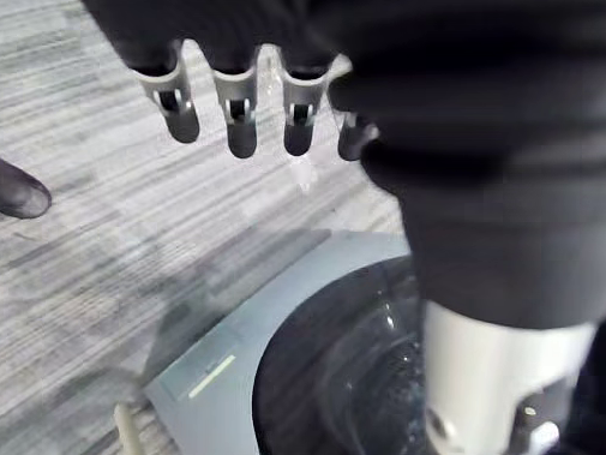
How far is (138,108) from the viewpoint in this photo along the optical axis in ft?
2.072

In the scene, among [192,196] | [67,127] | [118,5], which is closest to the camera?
[118,5]

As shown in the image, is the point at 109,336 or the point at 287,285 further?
the point at 287,285

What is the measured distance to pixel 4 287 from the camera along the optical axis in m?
0.541

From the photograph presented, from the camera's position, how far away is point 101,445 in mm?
649

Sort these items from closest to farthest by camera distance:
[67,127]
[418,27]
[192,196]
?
1. [418,27]
2. [67,127]
3. [192,196]

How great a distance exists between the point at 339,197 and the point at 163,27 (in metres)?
0.885

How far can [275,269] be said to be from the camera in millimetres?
847

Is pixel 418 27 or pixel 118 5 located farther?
pixel 118 5

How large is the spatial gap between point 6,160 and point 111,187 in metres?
0.150

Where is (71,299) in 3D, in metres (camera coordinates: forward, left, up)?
(0.599, 0.389, -0.120)

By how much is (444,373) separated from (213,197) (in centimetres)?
70.9

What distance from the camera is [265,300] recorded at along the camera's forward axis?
0.747 metres

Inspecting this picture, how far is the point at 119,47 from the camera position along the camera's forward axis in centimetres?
9.4

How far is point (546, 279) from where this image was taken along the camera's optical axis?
5.0 cm

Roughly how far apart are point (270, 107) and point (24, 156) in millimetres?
472

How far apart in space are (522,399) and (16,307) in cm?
69.8

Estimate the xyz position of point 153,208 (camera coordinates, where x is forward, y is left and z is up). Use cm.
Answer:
(66.5, 28.0, 3.7)

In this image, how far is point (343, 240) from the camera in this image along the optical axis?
2.775 feet

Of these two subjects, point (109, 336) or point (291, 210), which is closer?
point (109, 336)

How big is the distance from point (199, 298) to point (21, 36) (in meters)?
0.533

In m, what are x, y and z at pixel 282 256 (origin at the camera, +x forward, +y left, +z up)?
(0.856, 0.047, -0.065)

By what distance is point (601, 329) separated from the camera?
40.0 cm
